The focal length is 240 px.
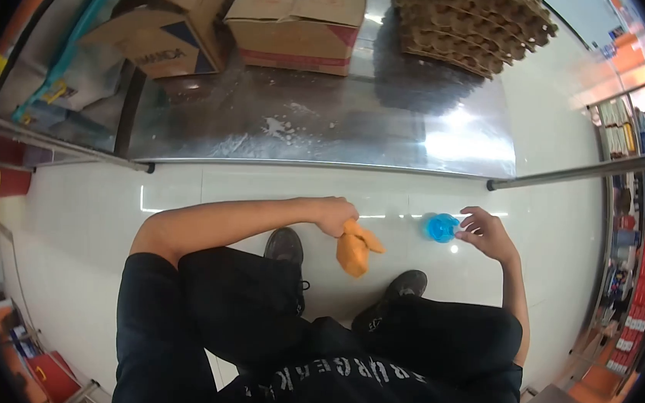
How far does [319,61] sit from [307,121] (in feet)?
0.457

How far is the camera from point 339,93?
51.3 cm

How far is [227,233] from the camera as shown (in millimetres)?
261

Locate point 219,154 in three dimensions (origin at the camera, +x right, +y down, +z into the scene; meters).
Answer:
(-0.236, -0.106, 0.493)

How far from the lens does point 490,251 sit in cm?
33.3

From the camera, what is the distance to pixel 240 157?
1.612ft

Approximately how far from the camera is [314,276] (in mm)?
638

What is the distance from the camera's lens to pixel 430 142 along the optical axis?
120.2 centimetres

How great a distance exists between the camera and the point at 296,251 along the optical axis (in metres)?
0.582

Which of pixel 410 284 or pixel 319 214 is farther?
pixel 410 284

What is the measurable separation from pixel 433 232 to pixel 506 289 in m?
0.331

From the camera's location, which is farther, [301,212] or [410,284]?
[410,284]

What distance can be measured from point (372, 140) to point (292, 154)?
112.0 centimetres

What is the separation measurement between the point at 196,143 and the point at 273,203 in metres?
0.323

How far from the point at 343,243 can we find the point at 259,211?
0.205m

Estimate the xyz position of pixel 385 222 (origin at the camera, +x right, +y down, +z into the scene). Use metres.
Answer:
(0.266, 0.089, 0.969)

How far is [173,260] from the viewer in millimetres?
199

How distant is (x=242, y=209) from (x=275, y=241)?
30.8 cm

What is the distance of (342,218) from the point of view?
39.7 cm

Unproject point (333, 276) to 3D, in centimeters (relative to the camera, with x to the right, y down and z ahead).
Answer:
(3.1, 21.9, 66.0)
